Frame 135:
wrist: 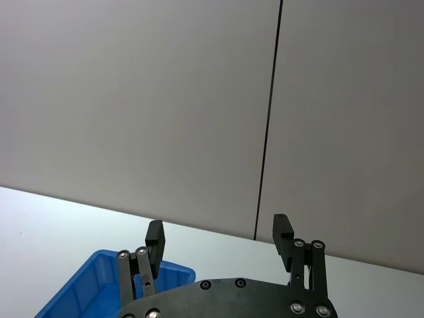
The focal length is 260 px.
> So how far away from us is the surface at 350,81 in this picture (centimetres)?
about 40.9 cm
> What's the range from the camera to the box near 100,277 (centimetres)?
about 43.8 cm
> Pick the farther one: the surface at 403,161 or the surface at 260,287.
the surface at 403,161
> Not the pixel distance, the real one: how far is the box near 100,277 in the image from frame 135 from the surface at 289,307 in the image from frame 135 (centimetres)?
about 42.5 cm
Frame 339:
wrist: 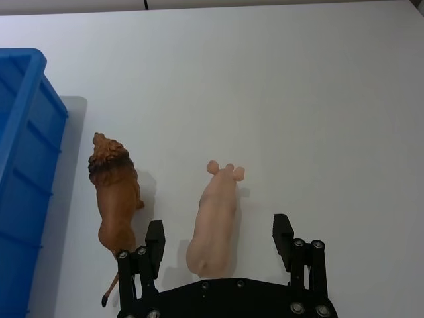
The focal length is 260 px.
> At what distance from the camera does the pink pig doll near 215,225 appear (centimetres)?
about 19.2 cm
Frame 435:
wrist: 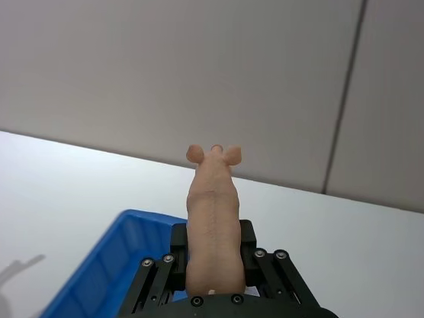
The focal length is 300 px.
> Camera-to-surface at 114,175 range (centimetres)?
about 56.5 cm
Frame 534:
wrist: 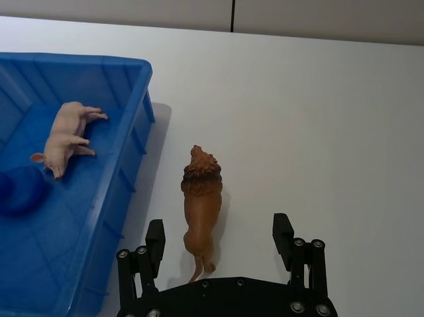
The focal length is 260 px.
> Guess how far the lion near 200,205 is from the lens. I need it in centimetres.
about 20.2 cm
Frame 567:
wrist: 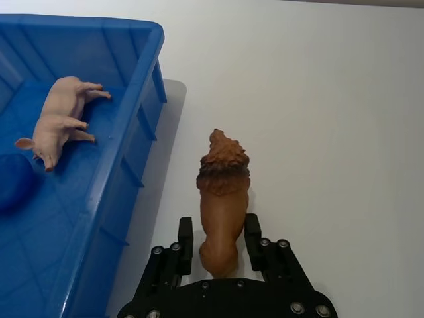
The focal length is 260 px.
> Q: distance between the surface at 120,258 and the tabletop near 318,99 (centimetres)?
about 23.1 cm
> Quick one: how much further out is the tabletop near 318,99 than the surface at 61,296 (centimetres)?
about 14.8 cm
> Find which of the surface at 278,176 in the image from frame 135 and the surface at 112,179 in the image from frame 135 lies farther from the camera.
the surface at 112,179 in the image from frame 135
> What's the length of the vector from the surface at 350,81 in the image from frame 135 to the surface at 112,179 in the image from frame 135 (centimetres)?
about 54.6 cm
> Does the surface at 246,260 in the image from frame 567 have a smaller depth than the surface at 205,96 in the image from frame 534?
yes
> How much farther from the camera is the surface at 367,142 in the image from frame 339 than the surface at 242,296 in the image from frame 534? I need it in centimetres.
16.6 cm
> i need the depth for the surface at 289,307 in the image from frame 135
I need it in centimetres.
about 10.3 cm
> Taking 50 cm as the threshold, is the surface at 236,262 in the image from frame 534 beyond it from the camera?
no
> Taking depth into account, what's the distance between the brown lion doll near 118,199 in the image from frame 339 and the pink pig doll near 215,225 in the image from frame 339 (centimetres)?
about 7.3 cm
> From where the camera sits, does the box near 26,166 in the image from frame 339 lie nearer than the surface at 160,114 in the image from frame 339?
yes
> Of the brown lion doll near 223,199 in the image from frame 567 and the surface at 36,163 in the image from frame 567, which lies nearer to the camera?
the brown lion doll near 223,199 in the image from frame 567
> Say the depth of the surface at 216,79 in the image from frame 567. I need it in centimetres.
about 27.8 cm
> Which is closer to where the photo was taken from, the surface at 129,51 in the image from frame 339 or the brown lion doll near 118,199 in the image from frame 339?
the brown lion doll near 118,199 in the image from frame 339
